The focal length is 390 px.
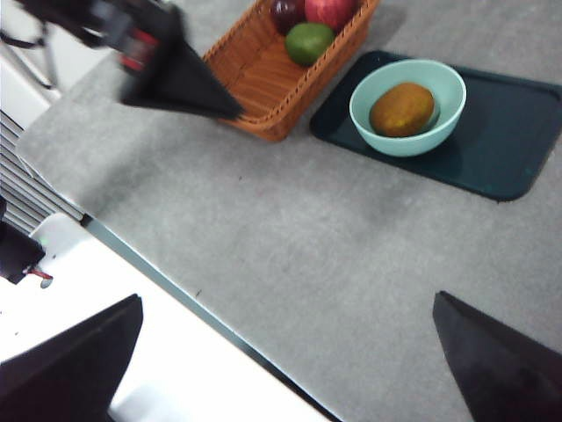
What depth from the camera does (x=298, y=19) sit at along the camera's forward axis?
0.585 meters

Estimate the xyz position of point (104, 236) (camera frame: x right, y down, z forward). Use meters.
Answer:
(-0.252, 0.036, 0.544)

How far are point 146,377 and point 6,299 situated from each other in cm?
26.0

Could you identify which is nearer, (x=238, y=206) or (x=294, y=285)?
(x=294, y=285)

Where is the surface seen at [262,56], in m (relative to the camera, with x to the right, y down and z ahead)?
(-0.041, -0.244, 0.632)

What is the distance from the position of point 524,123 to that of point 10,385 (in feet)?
1.612

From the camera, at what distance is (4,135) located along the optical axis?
1318 millimetres

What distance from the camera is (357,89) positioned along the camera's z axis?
457 mm

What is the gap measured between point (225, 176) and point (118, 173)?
0.185 m

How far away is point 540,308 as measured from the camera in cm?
33.8

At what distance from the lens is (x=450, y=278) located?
0.373 metres

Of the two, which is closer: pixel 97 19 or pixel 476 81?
pixel 97 19

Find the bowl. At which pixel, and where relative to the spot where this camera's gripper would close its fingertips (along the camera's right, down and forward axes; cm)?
(445, 96), offset (17.6, -15.7, 32.4)

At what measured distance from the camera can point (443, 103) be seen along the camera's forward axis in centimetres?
45.2

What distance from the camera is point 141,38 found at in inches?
10.92

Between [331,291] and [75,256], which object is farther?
[75,256]

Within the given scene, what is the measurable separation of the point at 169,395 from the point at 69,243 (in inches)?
10.87

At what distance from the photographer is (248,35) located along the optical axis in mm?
610

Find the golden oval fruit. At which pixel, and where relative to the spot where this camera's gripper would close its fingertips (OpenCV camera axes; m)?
(403, 109), offset (0.126, -0.140, 0.315)
